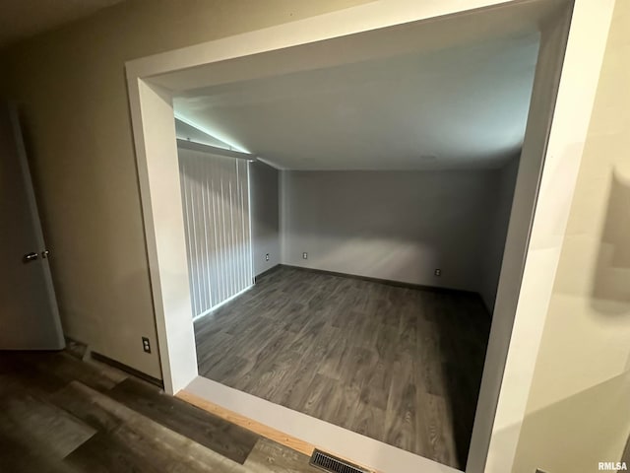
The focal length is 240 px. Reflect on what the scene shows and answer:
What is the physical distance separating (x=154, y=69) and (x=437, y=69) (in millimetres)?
1523

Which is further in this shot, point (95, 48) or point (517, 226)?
point (95, 48)

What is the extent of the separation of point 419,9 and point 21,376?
3220 mm

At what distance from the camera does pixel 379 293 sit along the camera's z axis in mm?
3564

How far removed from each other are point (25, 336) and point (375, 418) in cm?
284

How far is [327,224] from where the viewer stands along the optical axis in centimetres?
420

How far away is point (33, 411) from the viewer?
151 centimetres

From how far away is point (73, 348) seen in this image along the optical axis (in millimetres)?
2041

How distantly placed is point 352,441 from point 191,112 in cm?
293

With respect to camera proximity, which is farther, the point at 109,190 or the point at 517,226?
the point at 109,190

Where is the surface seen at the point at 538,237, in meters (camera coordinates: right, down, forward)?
(0.75, 0.00, 0.80)

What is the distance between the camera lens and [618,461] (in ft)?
2.79

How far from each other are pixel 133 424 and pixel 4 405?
0.89 m

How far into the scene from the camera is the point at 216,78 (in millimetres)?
1229

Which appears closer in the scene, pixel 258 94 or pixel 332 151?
pixel 258 94

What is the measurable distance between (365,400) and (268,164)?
3.41 metres

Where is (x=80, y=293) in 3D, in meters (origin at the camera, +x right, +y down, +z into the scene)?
(-1.86, 0.45, 1.89)

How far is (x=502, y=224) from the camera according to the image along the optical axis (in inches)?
107

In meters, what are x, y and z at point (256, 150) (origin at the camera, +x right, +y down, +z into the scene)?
(-0.79, -1.16, 3.21)

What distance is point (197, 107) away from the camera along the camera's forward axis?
217cm

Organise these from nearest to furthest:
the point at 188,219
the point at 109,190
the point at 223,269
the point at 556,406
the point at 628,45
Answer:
the point at 628,45 < the point at 556,406 < the point at 109,190 < the point at 188,219 < the point at 223,269

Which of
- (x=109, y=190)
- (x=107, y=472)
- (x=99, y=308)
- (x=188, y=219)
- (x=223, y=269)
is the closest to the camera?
(x=107, y=472)

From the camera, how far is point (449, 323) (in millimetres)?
2771
